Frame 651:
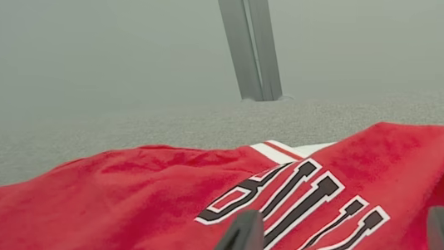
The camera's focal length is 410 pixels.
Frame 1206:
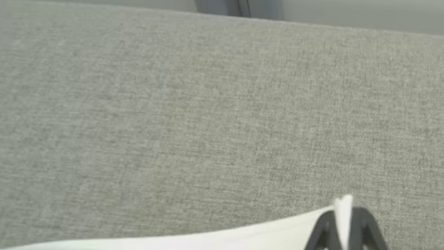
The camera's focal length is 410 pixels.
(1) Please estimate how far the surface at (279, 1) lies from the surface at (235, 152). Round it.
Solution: 0.39 meters
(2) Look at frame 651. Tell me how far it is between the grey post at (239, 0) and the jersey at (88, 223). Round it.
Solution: 0.51 meters
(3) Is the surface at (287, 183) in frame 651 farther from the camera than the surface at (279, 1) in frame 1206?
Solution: no
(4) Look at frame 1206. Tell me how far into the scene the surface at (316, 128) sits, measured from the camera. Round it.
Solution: 0.17 meters
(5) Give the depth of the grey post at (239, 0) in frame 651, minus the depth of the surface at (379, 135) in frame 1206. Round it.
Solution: 0.53 meters
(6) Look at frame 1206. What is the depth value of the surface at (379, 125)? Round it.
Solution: 0.16 meters
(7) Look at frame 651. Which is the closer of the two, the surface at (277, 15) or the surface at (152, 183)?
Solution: the surface at (152, 183)
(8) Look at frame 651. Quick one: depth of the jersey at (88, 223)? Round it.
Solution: 0.26 meters
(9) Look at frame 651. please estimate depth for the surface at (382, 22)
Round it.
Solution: 0.64 meters
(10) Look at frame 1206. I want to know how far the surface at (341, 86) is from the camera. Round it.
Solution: 0.18 meters
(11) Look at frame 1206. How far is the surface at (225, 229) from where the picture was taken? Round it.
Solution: 0.15 meters
